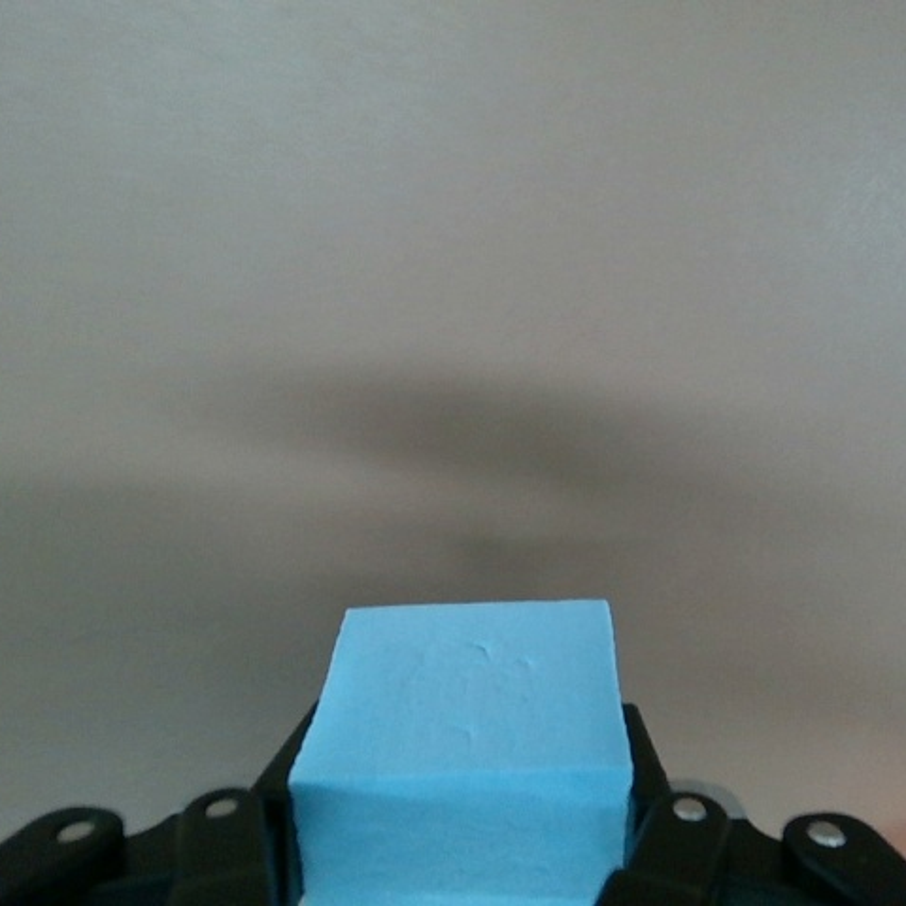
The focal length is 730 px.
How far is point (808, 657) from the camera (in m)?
0.36
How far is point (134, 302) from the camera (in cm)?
26.1
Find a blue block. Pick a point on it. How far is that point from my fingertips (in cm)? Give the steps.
Where the fingertips would meet: pixel (475, 737), depth: about 16.4 cm
Blue block: pixel (463, 774), depth: about 12.1 cm
Ahead = object depth - fingertip depth = 12.1 - 16.4 = -4.3 cm
Right of the fingertips: about 0.1 cm
Down from the fingertips: about -1.0 cm
Distance = sqrt(ahead^2 + right^2 + down^2) = sqrt((-4.3)^2 + 0.1^2 + (-1.0)^2) = 4.4 cm
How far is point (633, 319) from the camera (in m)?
0.29
